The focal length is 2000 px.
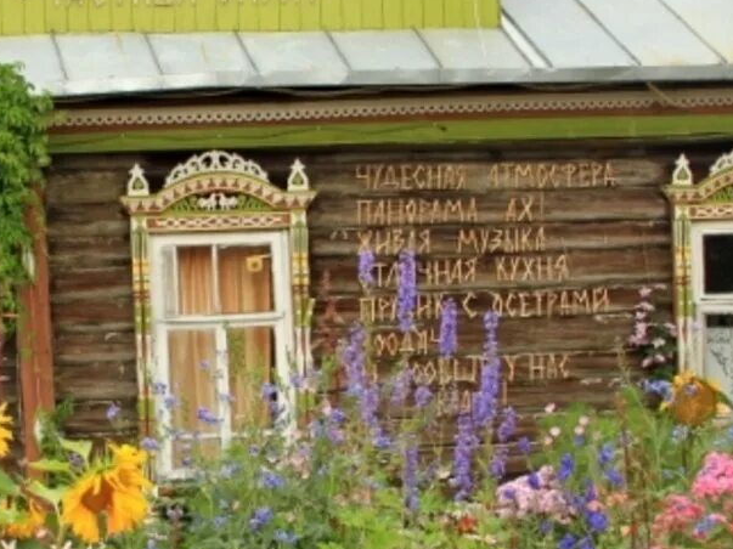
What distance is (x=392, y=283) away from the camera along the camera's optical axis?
11.2 m

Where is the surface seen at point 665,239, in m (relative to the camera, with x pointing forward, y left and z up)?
(11.98, -1.72, 0.20)

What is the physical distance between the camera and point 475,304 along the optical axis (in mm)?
11710

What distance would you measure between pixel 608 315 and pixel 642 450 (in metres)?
5.26

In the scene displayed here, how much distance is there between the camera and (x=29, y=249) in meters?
10.6

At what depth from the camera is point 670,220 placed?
1198 cm

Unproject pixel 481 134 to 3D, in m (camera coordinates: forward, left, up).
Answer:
(11.63, -0.65, 0.80)

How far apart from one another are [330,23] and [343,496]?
5.80 meters

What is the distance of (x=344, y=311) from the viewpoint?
1143 centimetres

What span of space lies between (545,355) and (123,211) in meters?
2.61

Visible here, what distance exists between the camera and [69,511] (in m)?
4.16

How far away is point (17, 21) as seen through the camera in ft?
37.0

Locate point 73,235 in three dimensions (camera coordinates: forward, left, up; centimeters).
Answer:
(1102, 162, 22)

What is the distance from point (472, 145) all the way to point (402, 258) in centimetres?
354

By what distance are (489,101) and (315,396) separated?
143 inches

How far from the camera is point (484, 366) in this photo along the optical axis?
7434 mm

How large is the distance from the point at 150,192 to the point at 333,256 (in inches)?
44.3

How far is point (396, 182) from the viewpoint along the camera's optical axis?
11.5 m

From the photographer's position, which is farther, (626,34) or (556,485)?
(626,34)

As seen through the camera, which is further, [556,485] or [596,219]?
[596,219]
